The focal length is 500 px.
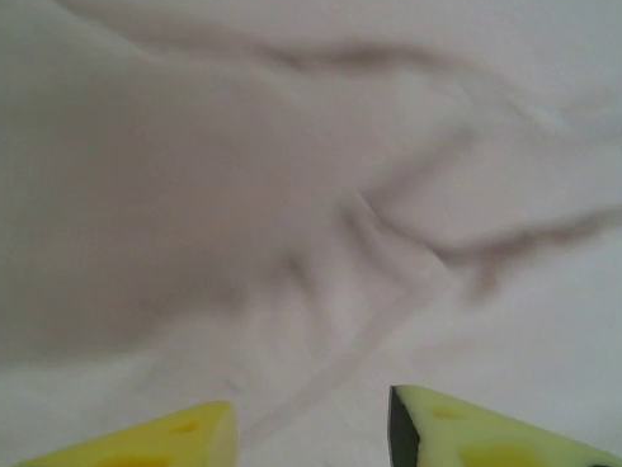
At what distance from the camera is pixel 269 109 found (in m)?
0.155

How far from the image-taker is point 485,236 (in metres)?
0.182

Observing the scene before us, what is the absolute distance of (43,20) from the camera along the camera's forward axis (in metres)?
0.133

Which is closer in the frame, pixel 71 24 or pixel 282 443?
pixel 71 24

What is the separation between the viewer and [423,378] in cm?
18.0

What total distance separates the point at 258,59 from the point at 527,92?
0.329ft

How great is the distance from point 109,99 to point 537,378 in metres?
0.185

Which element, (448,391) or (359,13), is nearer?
(359,13)

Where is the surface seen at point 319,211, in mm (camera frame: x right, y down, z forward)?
(3, -7, 161)

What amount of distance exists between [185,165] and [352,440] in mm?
108

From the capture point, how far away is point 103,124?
0.140 m

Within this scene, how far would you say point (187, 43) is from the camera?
14.5 cm

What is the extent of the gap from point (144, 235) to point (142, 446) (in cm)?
8.4

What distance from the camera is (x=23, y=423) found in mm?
141

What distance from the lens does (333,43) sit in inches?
6.27

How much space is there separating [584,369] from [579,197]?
0.072 metres

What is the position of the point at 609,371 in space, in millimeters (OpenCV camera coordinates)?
(126, 58, 211)

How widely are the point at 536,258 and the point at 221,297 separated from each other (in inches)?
4.72

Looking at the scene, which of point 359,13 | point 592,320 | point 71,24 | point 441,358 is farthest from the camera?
point 592,320

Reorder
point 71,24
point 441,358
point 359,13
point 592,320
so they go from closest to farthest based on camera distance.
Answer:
point 71,24 < point 359,13 < point 441,358 < point 592,320

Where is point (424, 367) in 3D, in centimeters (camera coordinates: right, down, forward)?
(4.1, 4.8, 17.9)

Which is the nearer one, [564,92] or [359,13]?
[359,13]

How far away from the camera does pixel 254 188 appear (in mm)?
155
